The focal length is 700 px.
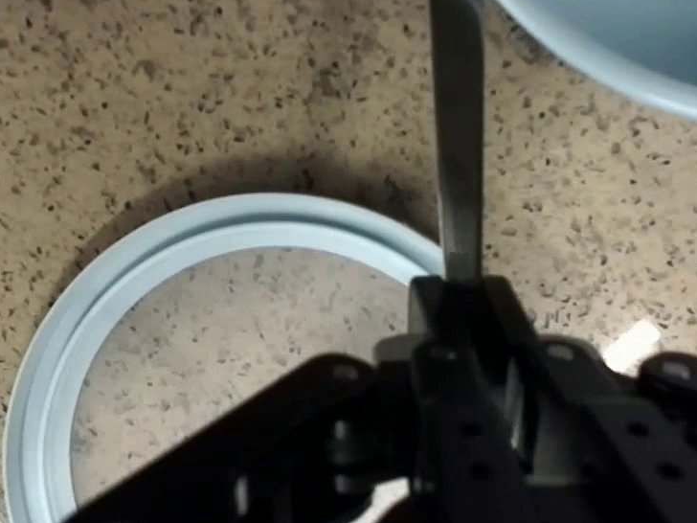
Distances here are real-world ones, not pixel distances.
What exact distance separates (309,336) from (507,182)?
8.8 centimetres

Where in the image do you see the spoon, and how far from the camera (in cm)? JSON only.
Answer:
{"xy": [458, 125], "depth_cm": 16.7}

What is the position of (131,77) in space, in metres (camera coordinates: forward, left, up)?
(0.246, 0.076, 0.065)

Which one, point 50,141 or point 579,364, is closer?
point 579,364

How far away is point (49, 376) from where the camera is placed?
0.812 feet

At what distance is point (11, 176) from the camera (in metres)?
0.25

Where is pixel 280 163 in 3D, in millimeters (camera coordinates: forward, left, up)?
(247, 24, 35)

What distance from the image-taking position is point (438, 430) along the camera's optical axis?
0.10 metres

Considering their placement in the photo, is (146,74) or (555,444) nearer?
(555,444)

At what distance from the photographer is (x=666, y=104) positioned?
159mm

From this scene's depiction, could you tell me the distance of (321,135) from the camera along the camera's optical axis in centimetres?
24.5

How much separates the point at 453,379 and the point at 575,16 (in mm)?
137

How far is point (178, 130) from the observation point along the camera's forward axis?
247 millimetres

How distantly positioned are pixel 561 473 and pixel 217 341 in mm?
160

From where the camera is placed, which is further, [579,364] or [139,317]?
[139,317]

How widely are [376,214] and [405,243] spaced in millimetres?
14

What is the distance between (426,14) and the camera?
0.794 ft

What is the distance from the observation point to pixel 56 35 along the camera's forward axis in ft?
0.81

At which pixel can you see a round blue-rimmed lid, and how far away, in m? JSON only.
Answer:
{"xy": [52, 375], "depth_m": 0.247}
